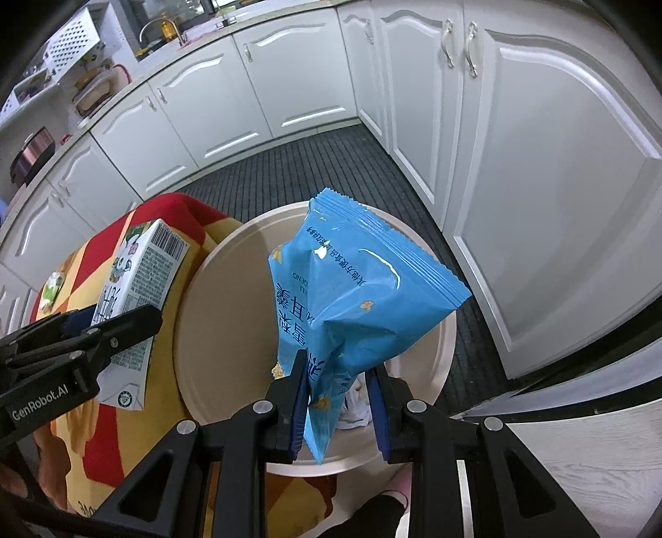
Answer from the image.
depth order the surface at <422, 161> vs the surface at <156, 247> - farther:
The surface at <422, 161>
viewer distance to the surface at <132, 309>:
114 millimetres
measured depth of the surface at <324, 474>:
145 millimetres
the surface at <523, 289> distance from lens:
370 millimetres
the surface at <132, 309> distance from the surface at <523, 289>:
528 millimetres
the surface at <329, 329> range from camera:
88 millimetres
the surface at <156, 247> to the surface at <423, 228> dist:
764 millimetres
